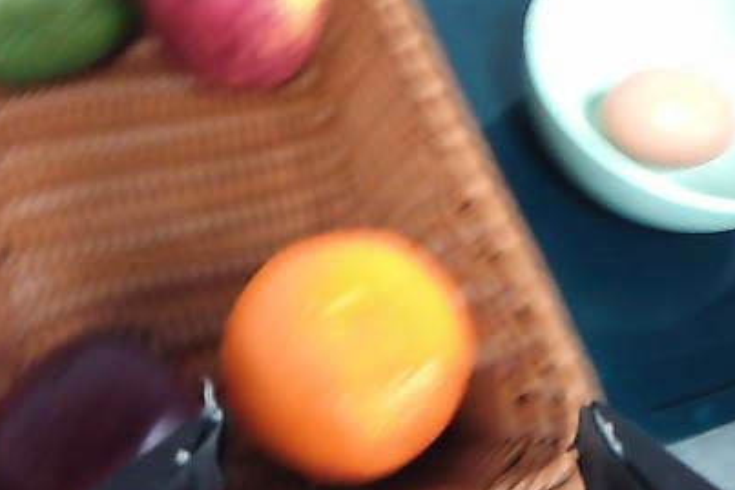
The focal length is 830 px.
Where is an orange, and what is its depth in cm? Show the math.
Location: (349, 343)
Endpoints: (258, 443), (437, 264)
Apparent span = √((437 - 258)² + (443 - 264)²) = 253 px
True span ≈ 7.8 cm
Depth = focal length × true span / apparent span = 830 × 7.8 / 253 = 25.6 cm
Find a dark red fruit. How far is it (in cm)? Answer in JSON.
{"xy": [99, 401], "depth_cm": 22.2}
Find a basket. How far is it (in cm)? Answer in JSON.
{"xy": [119, 195], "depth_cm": 31.6}
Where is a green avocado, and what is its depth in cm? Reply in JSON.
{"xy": [17, 4], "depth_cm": 29.3}
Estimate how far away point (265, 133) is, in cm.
34.1
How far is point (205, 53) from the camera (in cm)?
31.0
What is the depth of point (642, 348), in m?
0.330
